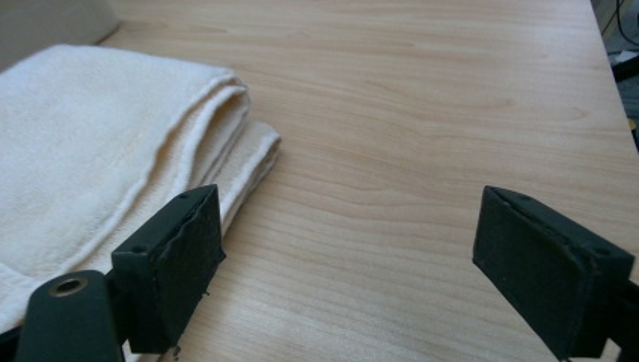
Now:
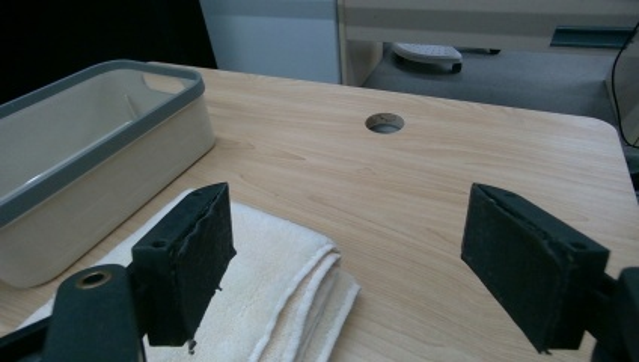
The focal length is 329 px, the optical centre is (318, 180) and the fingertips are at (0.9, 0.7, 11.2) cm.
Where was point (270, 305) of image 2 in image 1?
[150, 147]
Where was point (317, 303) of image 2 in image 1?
[215, 144]
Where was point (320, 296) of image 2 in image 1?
[219, 136]
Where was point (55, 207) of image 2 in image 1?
out of view
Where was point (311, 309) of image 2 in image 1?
[203, 146]
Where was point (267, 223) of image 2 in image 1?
[152, 63]
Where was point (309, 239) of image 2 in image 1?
[202, 69]
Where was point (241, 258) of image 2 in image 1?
[117, 104]
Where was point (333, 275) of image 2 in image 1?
[238, 115]
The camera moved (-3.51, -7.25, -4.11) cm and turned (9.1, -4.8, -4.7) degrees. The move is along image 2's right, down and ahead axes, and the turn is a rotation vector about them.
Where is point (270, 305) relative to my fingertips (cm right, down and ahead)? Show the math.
Match in image 1: (150, 147)
Lens distortion: small
With the camera's turn undone = (150, 147) rotated by (-9.1, 4.8, 4.7) degrees = (185, 188)
Shift in y = 188 - 305 = -117 px
Pixels from centre = 188 - 180 = 8 px
Depth = (focal length * move down - pixels from centre * move ahead) / shift = (329 * (-7.25) - 8 * (-4.11)) / (-117) = (-2385.25 - (-32.88)) / (-117) = -2352.37 / (-117) = 20.1 cm
Right of the camera = (x - centre x) * depth / focal length = (270 - 318) * 20.1 / 329 = -2.9 cm
Down from the camera = (y - centre y) * depth / focal length = (305 - 180) * 20.1 / 329 = 7.6 cm
From the fingertips = (right, down, depth) - fingertips = (-2.9, 7.6, 20.1) - (0.9, 0.7, 11.2) = (-3.8, 6.9, 8.9) cm
Would closing now pinch that exact spot? no
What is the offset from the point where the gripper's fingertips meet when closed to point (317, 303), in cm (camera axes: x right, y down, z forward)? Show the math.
Match in image 1: (215, 144)
Lens distortion: small
With the camera's turn undone = (215, 144) rotated by (-9.1, 4.8, 4.7) degrees = (246, 190)
Shift in y = 190 - 303 = -113 px
Pixels from centre = 190 - 180 = 10 px
Depth = (focal length * move down - pixels from centre * move ahead) / shift = (329 * (-7.25) - 10 * (-4.11)) / (-113) = (-2385.25 - (-41.1)) / (-113) = -2344.15 / (-113) = 20.7 cm
Right of the camera = (x - centre x) * depth / focal length = (317 - 318) * 20.7 / 329 = -0.1 cm
Down from the camera = (y - centre y) * depth / focal length = (303 - 180) * 20.7 / 329 = 7.7 cm
From the fingertips = (right, down, depth) - fingertips = (-0.1, 7.7, 20.7) - (0.9, 0.7, 11.2) = (-1.0, 7.0, 9.5) cm
Would closing now pinch that exact spot? no
